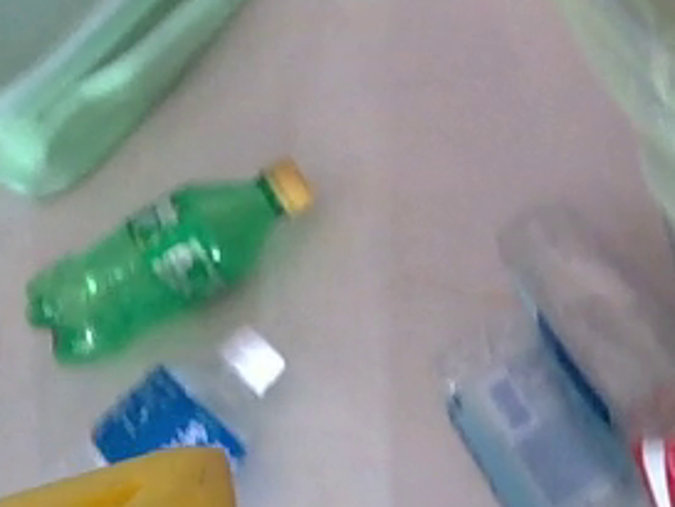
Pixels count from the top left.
Range to pixel (302, 446)?
[A] 52 cm [B] 107 cm
[A]
What's the distance to pixel (577, 189) from the camera position?
[A] 54 cm [B] 28 cm
[A]
how much behind pixel (458, 424) is pixel (285, 327)
[A] 8 cm [B] 12 cm
[B]
What's the depth of pixel (448, 176) in this frame?
[A] 144 cm [B] 91 cm [C] 57 cm
[C]
Compute the depth of pixel (201, 268) in camera coordinates.
[A] 55 cm [B] 36 cm
[A]
